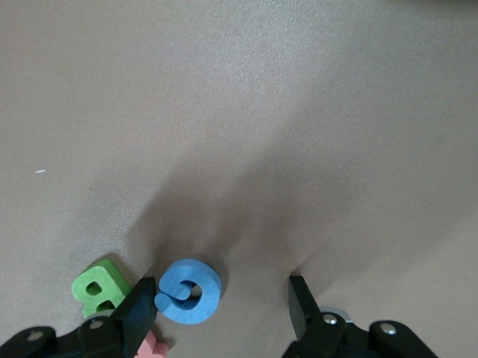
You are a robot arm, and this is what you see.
If you number the objects in this photo along a horizontal line so that the blue round letter located at [189, 291] gets a smaller number than the green letter located at [97, 287], do you start counting from the right or left?

right

If you walked around to the far side and faced the camera, would the green letter located at [97, 287] be on your left or right relative to the blue round letter located at [189, 291]?

right

